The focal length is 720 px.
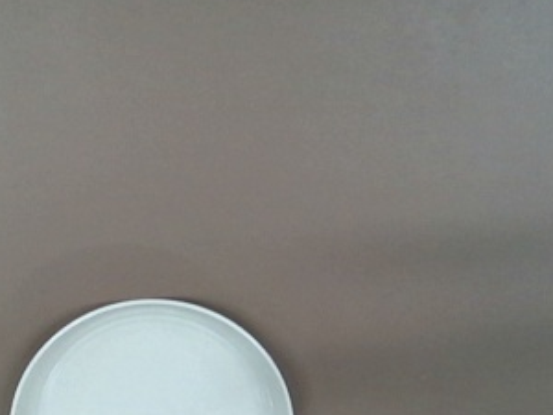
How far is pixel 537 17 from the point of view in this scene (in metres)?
0.509

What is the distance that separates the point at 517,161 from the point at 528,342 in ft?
0.430

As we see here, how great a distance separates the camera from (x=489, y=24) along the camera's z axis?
505 millimetres

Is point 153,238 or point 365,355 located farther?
point 365,355

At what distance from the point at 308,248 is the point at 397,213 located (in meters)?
0.065

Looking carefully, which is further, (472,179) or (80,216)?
(472,179)

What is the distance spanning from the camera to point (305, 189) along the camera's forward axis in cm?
49.7

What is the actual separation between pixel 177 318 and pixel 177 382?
0.160 feet

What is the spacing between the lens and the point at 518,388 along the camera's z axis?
53.6cm

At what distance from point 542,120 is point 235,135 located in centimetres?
21.0

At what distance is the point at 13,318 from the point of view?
474 millimetres

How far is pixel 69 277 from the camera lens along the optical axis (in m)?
0.478

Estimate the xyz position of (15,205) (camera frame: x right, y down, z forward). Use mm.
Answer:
(-176, -2, 467)

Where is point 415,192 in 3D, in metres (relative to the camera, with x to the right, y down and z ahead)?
(0.094, -0.009, 0.509)

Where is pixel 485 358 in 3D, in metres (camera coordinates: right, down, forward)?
(0.151, 0.111, 0.530)

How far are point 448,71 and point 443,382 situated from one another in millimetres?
219

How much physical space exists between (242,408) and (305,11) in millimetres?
273

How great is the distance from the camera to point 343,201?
0.502 metres

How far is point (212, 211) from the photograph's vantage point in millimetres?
489

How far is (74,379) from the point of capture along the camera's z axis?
48.2cm

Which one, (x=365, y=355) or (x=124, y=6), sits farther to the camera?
(x=365, y=355)
